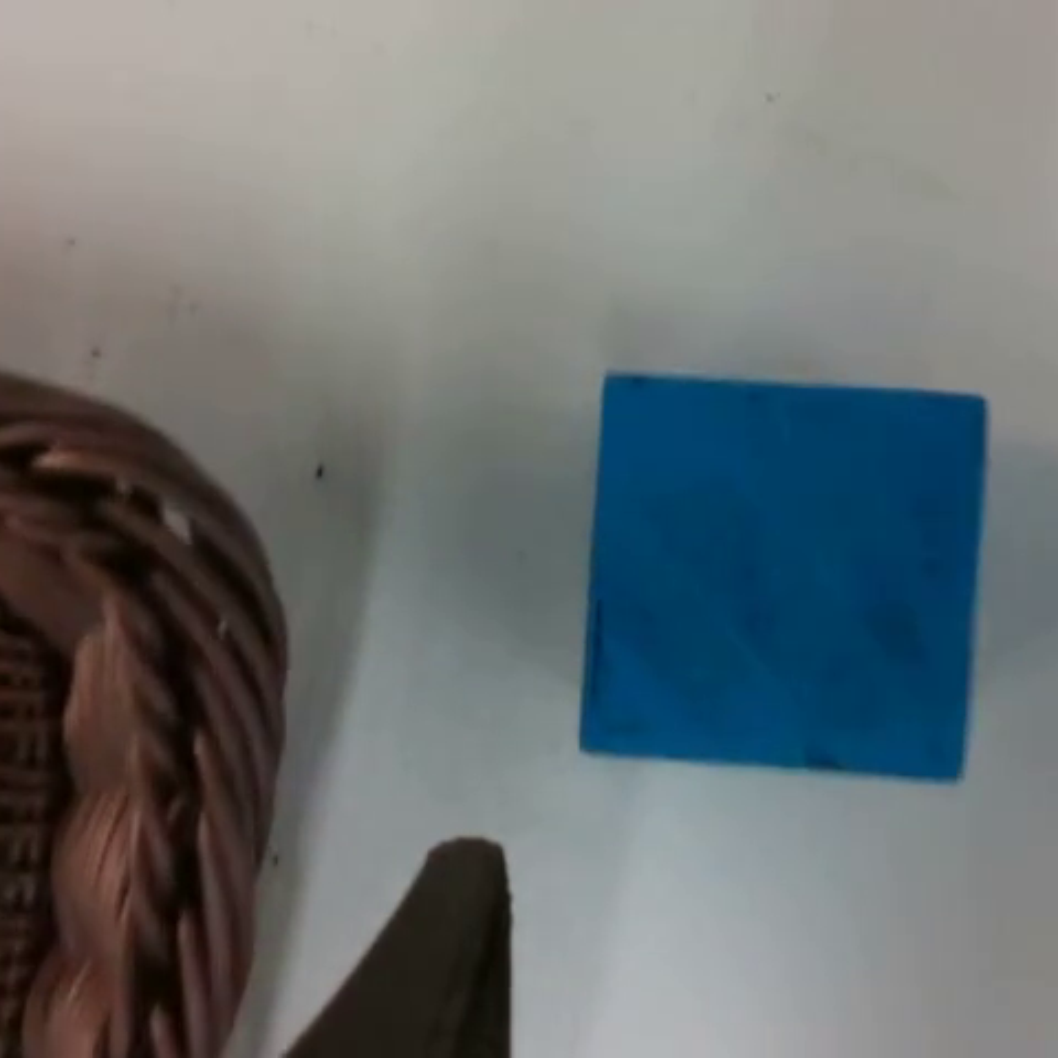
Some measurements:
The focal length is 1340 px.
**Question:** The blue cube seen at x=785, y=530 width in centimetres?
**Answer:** Around 4.9 centimetres across.

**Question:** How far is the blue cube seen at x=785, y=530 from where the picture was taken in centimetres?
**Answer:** Roughly 17.4 centimetres from the viewpoint.

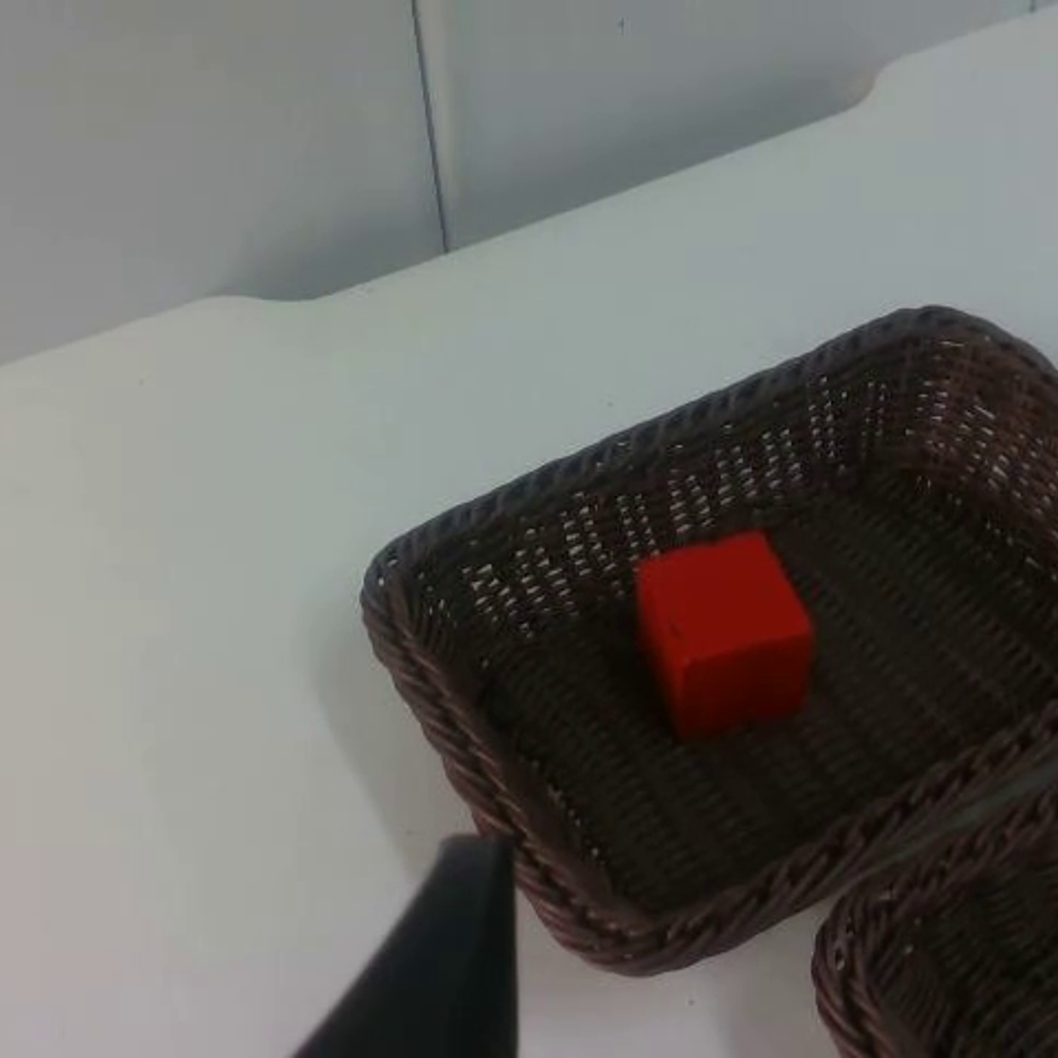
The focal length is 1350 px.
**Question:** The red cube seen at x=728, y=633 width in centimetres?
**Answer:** Around 5.7 centimetres across.

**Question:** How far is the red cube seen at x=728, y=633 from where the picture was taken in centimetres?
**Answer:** Roughly 47.0 centimetres from the viewpoint.

